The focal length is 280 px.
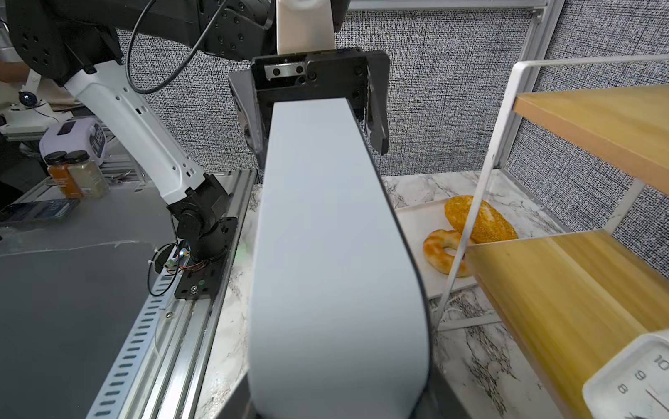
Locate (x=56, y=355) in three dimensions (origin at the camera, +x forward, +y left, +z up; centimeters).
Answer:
(42.3, 40.9, -20.2)

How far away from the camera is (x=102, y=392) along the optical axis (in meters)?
0.384

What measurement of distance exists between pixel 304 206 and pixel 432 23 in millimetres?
745

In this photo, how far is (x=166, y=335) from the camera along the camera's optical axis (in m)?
0.443

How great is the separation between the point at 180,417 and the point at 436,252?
1.521 feet

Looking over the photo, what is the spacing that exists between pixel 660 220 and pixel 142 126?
33.44 inches

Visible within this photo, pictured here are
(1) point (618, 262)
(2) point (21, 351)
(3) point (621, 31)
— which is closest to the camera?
(1) point (618, 262)

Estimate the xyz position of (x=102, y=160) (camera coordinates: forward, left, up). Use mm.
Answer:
(885, 725, 141)

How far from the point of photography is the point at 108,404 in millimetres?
373

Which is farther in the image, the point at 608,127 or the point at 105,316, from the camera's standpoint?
the point at 105,316

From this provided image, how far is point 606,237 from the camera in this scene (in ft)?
1.146

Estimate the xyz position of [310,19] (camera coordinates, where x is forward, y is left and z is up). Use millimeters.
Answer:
(201, 17, 128)

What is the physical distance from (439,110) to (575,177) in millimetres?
355

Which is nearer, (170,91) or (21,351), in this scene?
(21,351)

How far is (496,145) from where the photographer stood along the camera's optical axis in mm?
254

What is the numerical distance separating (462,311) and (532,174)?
0.490 m

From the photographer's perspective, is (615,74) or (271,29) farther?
(615,74)

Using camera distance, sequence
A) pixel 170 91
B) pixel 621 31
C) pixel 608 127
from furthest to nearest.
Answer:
pixel 170 91 → pixel 621 31 → pixel 608 127

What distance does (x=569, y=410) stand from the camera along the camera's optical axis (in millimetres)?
213

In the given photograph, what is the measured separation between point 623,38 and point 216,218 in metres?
0.824

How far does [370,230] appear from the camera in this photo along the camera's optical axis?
0.080 meters

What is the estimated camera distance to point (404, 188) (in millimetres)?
759

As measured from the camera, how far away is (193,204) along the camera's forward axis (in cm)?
46.1
